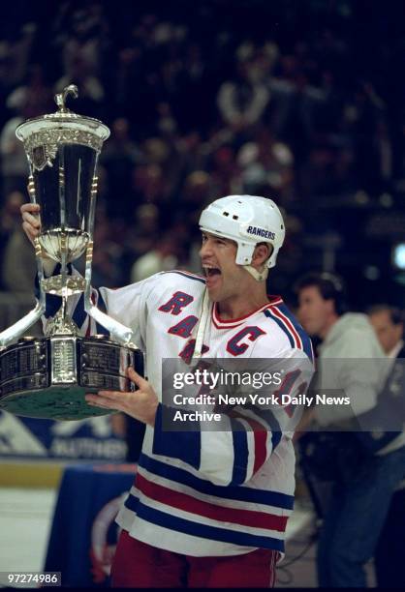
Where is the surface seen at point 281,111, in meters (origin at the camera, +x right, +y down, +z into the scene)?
(0.55, -1.28, 14.92)

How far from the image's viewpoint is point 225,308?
617cm

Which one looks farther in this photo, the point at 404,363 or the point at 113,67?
the point at 113,67

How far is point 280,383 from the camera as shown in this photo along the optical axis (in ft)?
18.9

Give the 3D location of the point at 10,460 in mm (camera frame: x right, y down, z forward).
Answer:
(-1343, 1154, 15036)

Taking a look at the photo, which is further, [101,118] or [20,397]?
[101,118]

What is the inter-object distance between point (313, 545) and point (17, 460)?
3.91 m

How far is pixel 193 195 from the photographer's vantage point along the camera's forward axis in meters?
14.7

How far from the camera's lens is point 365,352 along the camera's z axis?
904 cm

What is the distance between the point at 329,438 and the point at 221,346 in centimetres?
314

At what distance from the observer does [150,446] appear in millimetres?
6055

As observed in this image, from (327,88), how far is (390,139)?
0.54 metres

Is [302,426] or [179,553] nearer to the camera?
[179,553]

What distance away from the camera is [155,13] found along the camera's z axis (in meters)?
11.8

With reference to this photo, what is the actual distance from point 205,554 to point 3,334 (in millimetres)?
833

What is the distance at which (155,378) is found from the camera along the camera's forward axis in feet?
20.2

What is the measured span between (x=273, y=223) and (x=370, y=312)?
4614mm

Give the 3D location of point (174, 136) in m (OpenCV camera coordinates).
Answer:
(-0.19, -1.09, 14.71)

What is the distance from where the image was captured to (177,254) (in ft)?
46.6

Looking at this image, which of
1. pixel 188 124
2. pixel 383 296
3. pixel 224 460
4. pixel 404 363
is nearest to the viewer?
pixel 224 460

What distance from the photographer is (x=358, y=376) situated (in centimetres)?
871

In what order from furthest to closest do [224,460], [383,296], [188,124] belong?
[188,124] → [383,296] → [224,460]

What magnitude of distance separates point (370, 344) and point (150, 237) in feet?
19.0
